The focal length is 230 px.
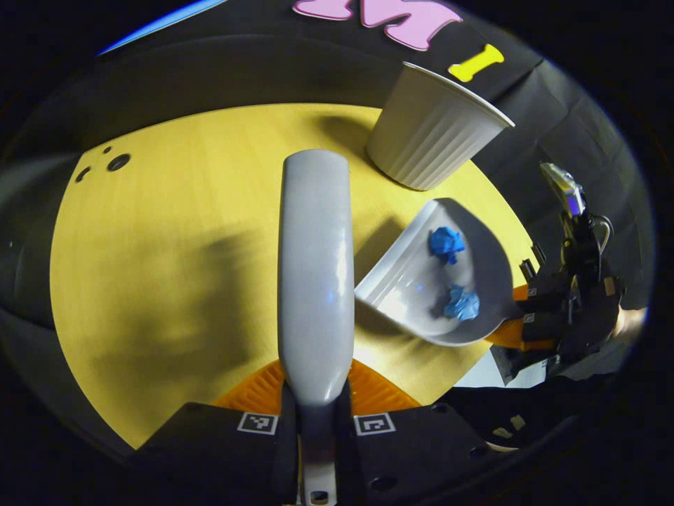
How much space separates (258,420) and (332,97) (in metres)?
0.566

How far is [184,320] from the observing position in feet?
0.575

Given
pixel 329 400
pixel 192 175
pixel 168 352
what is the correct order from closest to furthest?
pixel 329 400 → pixel 168 352 → pixel 192 175

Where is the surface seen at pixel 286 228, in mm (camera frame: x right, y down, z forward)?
(-25, -14, 111)

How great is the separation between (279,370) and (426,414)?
8.5cm

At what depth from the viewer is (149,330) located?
0.156 m

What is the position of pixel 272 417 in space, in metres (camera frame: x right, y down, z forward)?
(-0.024, 0.074, 0.064)

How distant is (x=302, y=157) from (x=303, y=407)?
158 millimetres

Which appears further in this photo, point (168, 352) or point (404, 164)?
point (404, 164)

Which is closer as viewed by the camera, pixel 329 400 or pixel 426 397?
pixel 329 400

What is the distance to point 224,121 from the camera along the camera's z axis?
0.284m

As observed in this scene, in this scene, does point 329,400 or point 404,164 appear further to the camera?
point 404,164

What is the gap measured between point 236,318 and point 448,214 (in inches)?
12.25

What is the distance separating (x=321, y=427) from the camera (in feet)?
0.277

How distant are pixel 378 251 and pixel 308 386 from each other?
205mm

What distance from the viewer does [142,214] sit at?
19.0 cm

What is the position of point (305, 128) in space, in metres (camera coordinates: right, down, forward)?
(-0.049, -0.246, 0.332)

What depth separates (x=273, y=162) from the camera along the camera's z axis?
27.5 cm

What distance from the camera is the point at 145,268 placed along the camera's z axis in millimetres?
176

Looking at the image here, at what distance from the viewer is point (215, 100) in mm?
269

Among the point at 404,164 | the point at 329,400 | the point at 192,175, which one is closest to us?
the point at 329,400

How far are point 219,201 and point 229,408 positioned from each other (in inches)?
9.32

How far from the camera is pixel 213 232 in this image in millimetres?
216
